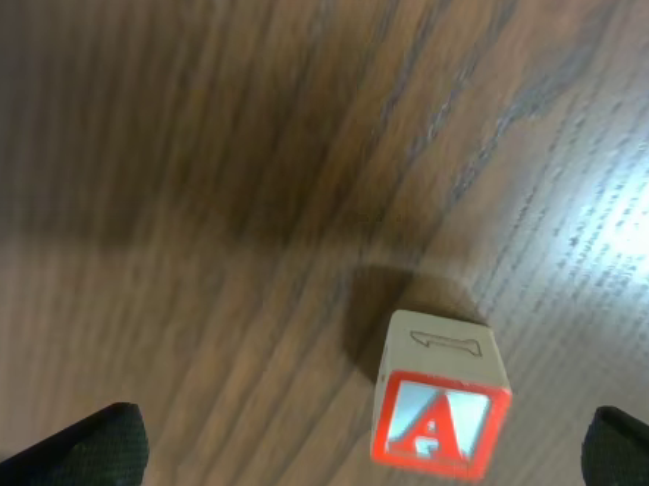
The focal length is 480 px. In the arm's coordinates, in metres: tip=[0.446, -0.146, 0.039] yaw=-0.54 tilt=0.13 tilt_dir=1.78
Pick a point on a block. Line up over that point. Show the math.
Block: pixel (442, 385)
Where the gripper would land: (372, 317)
Error right in the picture ≈ 0.019 m
Error up in the picture ≈ -0.002 m
Picture right, in the arm's axes = (cos(yaw), sin(yaw)) = (cos(-0.54), sin(-0.54)) = (0.858, -0.514)
Picture up, in the arm's axes = (-sin(yaw), cos(yaw)) = (0.514, 0.858)
Move = error right * picture right + error up * picture up = 0.019 * (0.858, -0.514) + (-0.002) * (0.514, 0.858) = (0.015, -0.011) m
Target = tip + move = (0.446, -0.146) + (0.015, -0.011) = (0.461, -0.157) m
Distance to move = sqrt(0.015^2 + (-0.011)^2) = 0.019 m
Lined up before moving (within 0.02 m)? 0.019 < 0.02, so yes
